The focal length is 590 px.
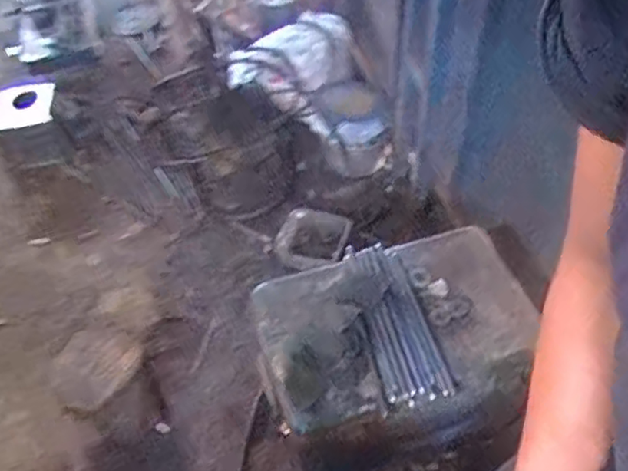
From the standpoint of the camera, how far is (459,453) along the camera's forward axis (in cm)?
128.6

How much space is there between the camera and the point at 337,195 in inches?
68.10

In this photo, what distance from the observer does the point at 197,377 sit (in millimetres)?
1465

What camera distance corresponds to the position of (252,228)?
170.7 centimetres

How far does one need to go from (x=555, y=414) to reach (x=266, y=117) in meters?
1.527

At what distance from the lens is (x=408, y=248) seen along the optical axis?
3.891ft

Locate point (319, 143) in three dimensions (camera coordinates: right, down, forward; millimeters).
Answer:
(17, -278, 1777)

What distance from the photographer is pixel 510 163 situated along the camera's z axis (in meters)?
1.322

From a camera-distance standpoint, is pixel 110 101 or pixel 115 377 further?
pixel 110 101

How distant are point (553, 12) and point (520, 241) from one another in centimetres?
103.5

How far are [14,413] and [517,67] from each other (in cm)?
140.8

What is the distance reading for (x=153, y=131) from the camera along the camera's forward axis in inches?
77.35

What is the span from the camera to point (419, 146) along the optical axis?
4.909 feet

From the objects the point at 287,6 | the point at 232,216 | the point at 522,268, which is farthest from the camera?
the point at 287,6

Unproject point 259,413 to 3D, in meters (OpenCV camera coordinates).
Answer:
(-0.127, 0.413, 1.371)

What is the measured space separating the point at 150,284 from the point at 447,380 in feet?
3.075

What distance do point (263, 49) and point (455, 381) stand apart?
4.085 ft

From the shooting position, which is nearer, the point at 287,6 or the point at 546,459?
the point at 546,459

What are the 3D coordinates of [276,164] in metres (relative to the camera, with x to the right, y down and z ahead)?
(-0.114, -0.217, 1.813)

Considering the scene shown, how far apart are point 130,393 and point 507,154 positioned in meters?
1.014

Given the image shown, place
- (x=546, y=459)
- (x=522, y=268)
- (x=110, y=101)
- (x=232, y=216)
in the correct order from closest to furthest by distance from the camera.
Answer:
(x=546, y=459) < (x=522, y=268) < (x=232, y=216) < (x=110, y=101)

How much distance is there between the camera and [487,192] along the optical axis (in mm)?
1368

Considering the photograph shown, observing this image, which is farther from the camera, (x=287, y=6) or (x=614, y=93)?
(x=287, y=6)
